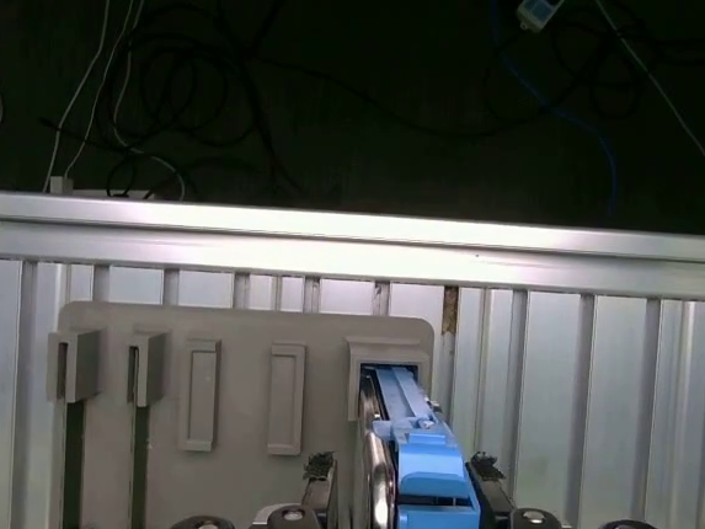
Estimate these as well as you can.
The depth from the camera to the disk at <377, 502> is 4.8 inches.
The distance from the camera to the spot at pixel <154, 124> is 43.7 inches.
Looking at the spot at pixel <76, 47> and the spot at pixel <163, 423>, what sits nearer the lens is the spot at pixel <163, 423>.
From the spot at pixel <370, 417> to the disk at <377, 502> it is 2.5 inches.
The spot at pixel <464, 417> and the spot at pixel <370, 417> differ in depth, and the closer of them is the spot at pixel <370, 417>.
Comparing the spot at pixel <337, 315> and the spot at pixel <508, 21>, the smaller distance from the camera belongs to the spot at pixel <337, 315>.
